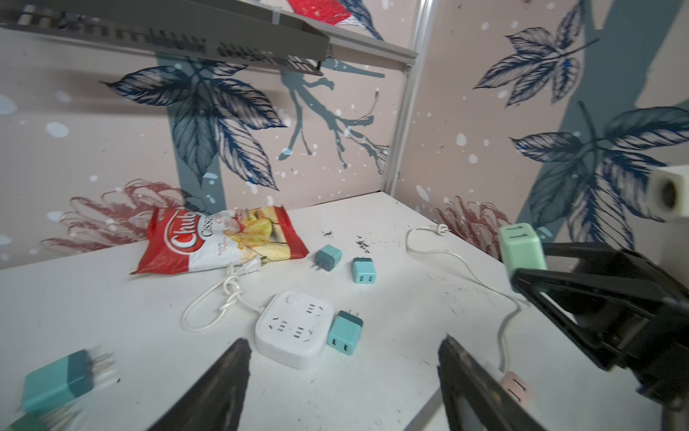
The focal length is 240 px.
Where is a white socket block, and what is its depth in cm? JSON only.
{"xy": [295, 320], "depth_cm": 35.0}
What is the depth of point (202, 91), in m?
0.490
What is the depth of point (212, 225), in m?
0.476
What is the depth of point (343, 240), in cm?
59.4
